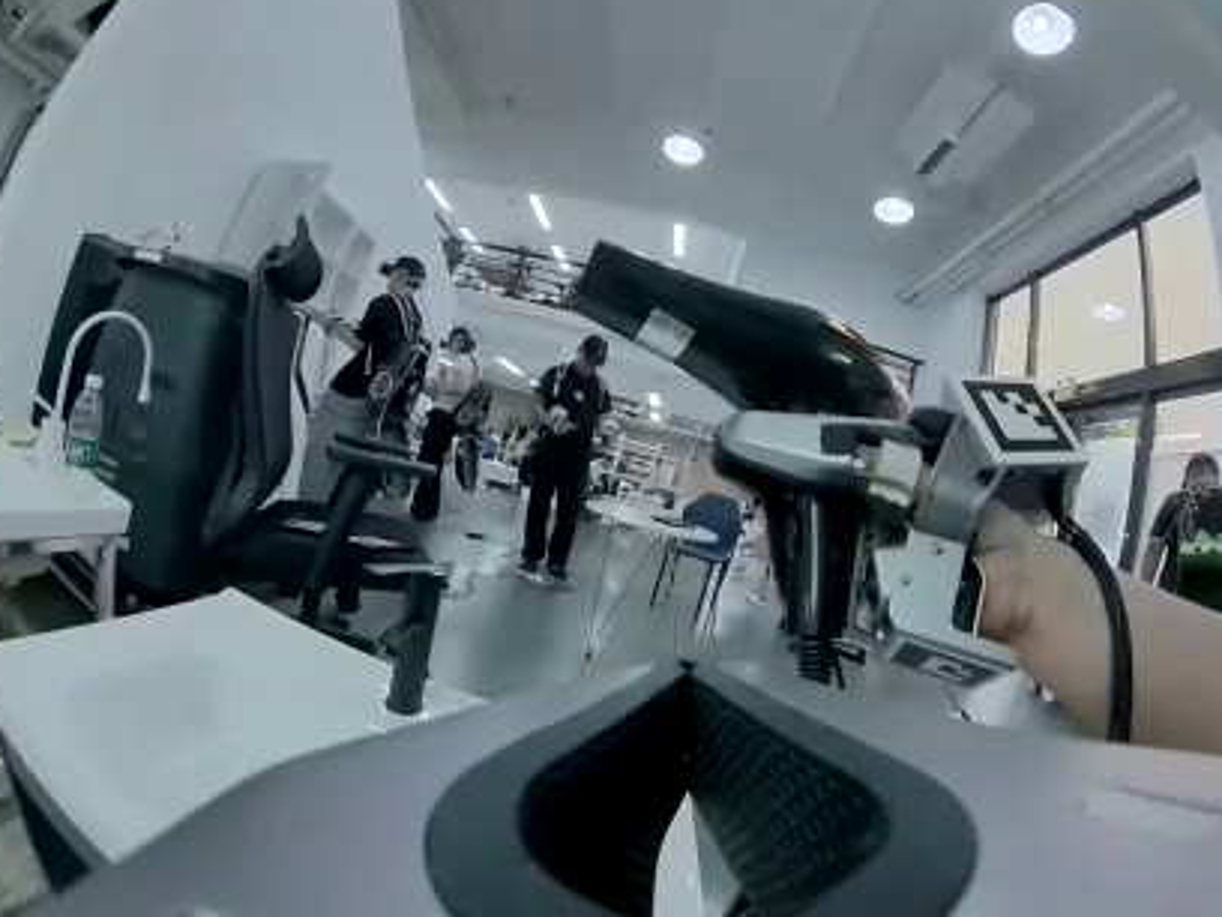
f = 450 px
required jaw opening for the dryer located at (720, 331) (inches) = 2.4
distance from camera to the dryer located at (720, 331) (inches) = 9.8
